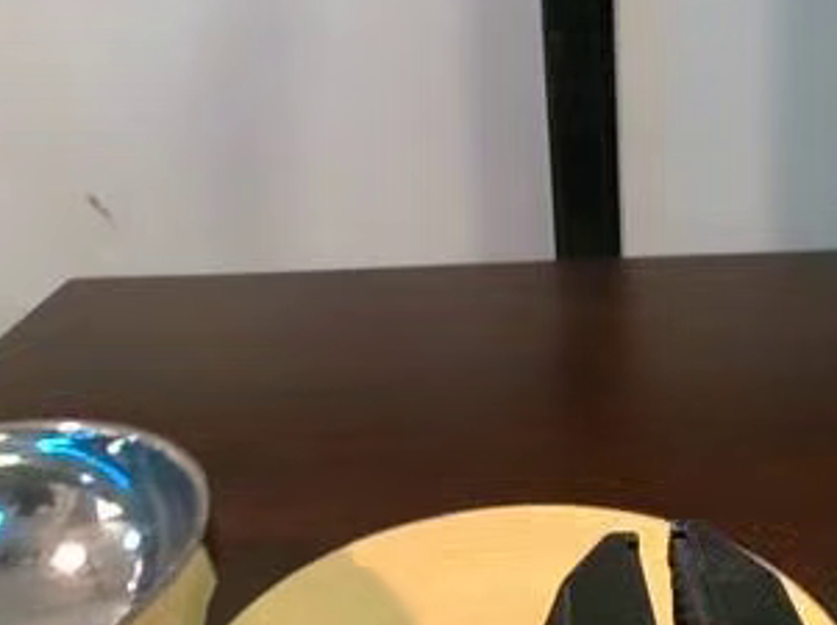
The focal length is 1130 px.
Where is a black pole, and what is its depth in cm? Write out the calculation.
Pixel: (577, 18)
Opposite edges: (542, 14), (611, 12)
Apparent span = sqrt((611 - 542)**2 + (14 - 12)**2) = 69 px
True span ~ 4.7 cm
Distance = focal length * true span / apparent span = 1130 * 4.7 / 69 = 77.0 cm
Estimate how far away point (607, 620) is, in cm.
8.6
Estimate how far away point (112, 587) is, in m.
0.368
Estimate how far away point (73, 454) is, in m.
0.385
